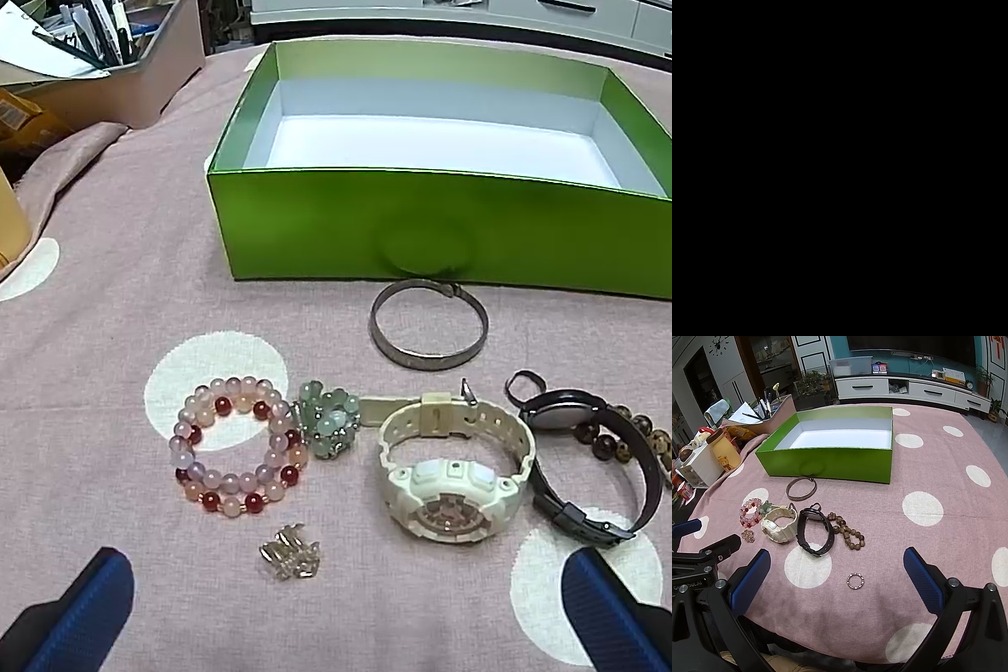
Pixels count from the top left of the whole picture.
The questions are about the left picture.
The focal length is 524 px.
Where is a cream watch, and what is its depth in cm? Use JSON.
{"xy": [449, 478], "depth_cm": 17.8}
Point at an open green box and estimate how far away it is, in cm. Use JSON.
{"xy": [463, 224], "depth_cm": 24.6}
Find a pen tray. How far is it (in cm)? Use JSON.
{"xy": [140, 63], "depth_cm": 35.4}
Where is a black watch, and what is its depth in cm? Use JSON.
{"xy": [583, 470], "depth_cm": 22.0}
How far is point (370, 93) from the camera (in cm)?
37.0
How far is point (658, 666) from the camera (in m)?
0.066
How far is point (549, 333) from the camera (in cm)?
26.3
